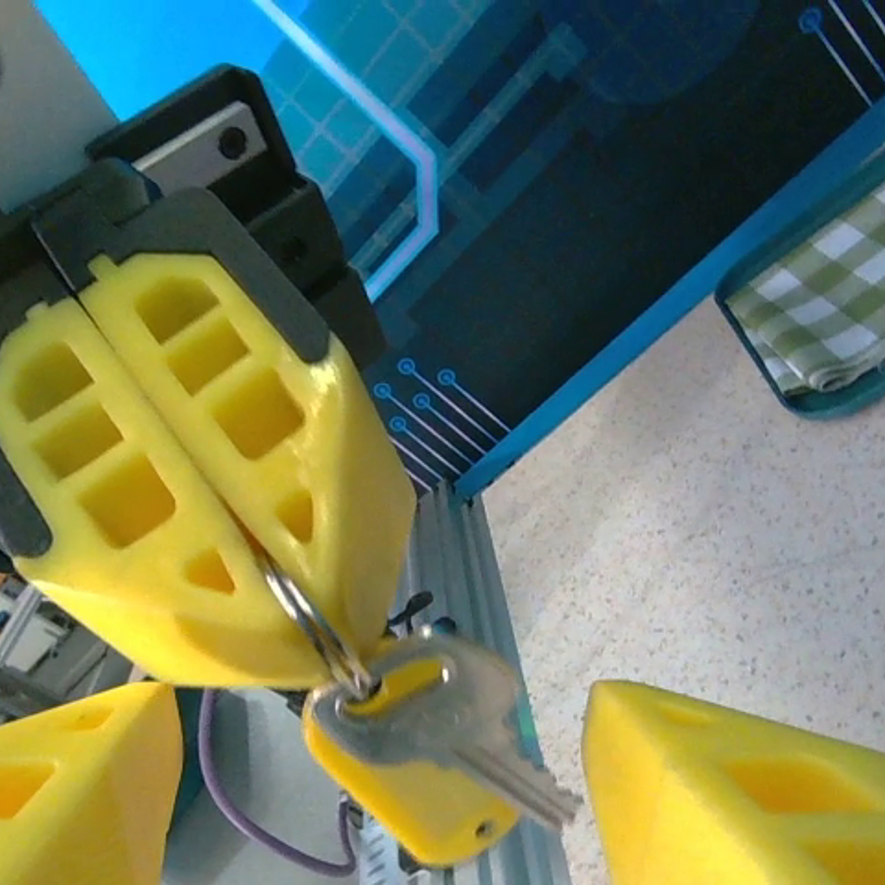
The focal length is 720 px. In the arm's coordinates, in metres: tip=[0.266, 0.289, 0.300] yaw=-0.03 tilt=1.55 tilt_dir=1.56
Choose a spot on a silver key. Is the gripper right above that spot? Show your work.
Silver key: pixel (487, 710)
Where the gripper would land: (380, 718)
Gap right in the image ≈ 0.013 m
Gap up in the image ≈ -0.003 m
Image right, in the arm's axes = (cos(yaw), sin(yaw)) = (cos(-0.03), sin(-0.03)) = (1.000, -0.030)
Image up, in the arm's axes = (-sin(yaw), cos(yaw)) = (0.030, 1.000)
Move = gap right × image right + gap up × image up = 0.013 × (1.000, -0.030) + (-0.003) × (0.030, 1.000) = (0.013, -0.003) m
Target = tip + move = (0.266, 0.289) + (0.013, -0.003) = (0.279, 0.286) m
Length of the move = √(0.013² + (-0.003)²) = 0.013 m
Lined up (within 0.02 m)? 0.013 < 0.02, so yes
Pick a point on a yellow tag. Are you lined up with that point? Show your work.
Yellow tag: pixel (413, 812)
Where the gripper would land: (380, 718)
Gap right in the image ≈ -0.009 m (as if seen from straight overhead; perspective puts the point's pixel right of the landing spot)
Gap up in the image ≈ -0.002 m
Image right, in the arm's axes = (cos(yaw), sin(yaw)) = (cos(-0.03), sin(-0.03)) = (1.000, -0.030)
Image up, in the arm's axes = (-sin(yaw), cos(yaw)) = (0.030, 1.000)
Move = gap right × image right + gap up × image up = -0.009 × (1.000, -0.030) + (-0.002) × (0.030, 1.000) = (-0.009, -0.002) m
Target = tip + move = (0.266, 0.289) + (-0.009, -0.002) = (0.257, 0.287) m
Length of the move = √((-0.009)² + (-0.002)²) = 0.009 m
Lined up (within 0.02 m)? 0.009 < 0.02, so yes
